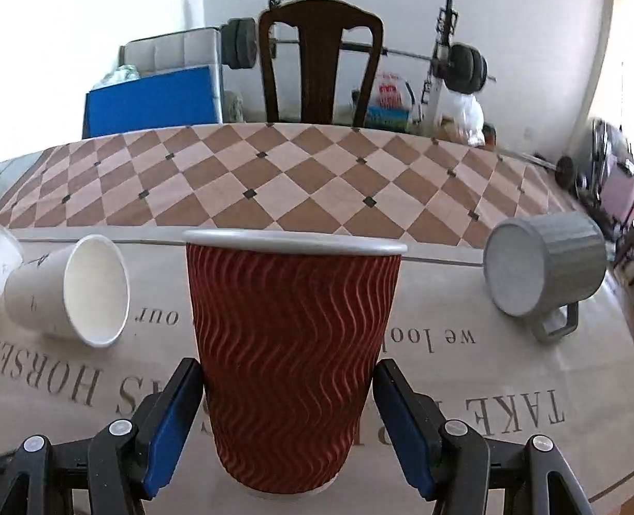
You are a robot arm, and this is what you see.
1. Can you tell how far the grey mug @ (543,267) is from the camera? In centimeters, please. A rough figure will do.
The depth is 18 centimeters.
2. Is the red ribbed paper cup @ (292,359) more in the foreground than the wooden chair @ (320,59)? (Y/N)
Y
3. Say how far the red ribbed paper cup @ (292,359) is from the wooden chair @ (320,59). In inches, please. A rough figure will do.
44 inches
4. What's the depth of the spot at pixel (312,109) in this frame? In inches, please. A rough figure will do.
Close to 41 inches.
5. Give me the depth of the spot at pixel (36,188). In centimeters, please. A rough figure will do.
Maybe 33 centimeters.
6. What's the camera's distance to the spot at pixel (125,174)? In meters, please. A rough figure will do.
Its depth is about 0.34 meters.
